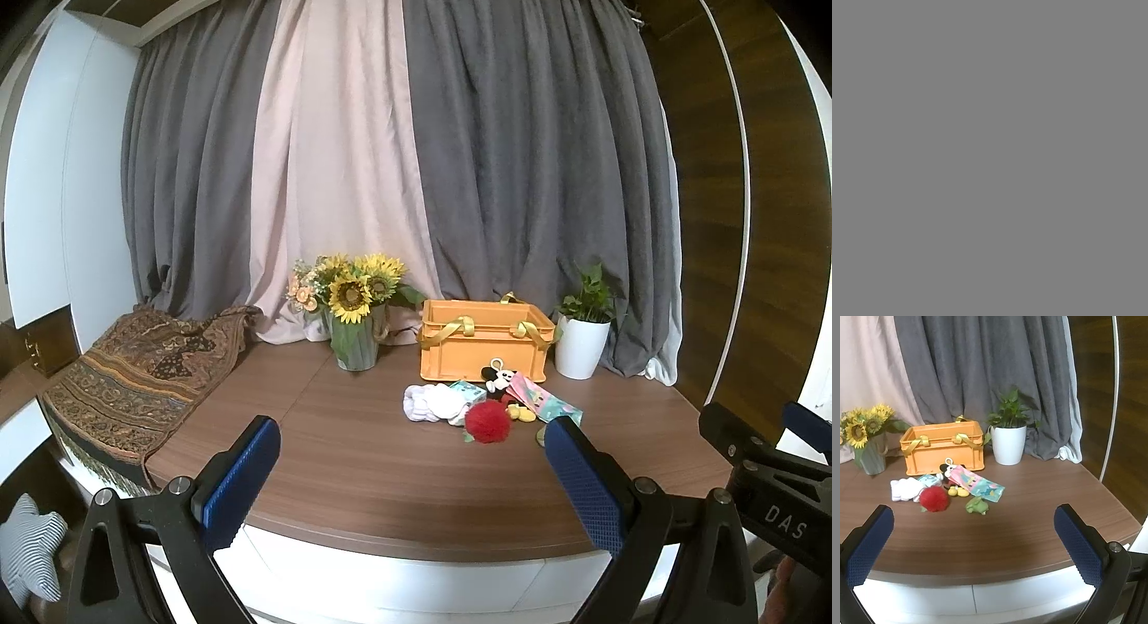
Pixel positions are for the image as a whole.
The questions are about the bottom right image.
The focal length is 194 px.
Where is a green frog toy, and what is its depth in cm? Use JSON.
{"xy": [977, 505], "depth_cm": 49.7}
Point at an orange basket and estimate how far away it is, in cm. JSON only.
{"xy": [944, 448], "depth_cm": 67.0}
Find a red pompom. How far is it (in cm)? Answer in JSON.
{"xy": [934, 499], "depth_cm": 50.3}
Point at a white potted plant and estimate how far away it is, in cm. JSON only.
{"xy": [1008, 440], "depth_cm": 69.3}
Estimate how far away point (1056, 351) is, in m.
0.590
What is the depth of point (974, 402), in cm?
76.9
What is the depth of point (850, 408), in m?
0.719
